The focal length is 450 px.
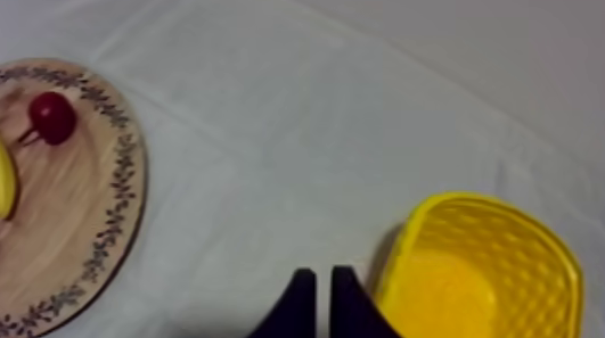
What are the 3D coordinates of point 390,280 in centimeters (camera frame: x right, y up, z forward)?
(5.9, -7.6, 29.0)

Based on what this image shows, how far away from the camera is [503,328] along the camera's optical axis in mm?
371

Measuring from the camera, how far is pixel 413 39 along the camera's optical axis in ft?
1.65

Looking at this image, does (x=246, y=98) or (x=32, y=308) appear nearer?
(x=32, y=308)

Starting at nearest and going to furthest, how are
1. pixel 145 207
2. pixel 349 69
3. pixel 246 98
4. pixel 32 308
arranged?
pixel 32 308 < pixel 145 207 < pixel 246 98 < pixel 349 69

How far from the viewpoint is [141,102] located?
431 mm

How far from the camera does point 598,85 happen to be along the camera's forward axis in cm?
41.8

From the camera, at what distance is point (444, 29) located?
0.47 m

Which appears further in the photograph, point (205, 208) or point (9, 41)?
point (9, 41)

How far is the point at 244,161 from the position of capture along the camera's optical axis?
0.42 meters

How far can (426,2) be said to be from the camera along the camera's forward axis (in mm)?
462

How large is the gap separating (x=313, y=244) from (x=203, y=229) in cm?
10.0

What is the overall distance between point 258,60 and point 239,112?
0.07 meters

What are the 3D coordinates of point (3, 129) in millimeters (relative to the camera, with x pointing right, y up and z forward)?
(-315, 43, 388)

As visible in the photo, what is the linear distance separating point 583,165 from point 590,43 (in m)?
0.18

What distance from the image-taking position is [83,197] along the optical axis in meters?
0.37

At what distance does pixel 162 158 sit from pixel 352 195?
0.18m

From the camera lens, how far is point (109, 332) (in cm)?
32.6

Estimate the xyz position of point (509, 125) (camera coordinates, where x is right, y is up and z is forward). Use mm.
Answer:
(253, 55, 500)

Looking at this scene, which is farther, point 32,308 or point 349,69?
point 349,69

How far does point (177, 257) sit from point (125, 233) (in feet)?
0.16

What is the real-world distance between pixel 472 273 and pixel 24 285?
41.8 centimetres

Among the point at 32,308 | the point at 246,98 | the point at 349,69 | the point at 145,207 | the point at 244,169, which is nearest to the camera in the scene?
the point at 32,308
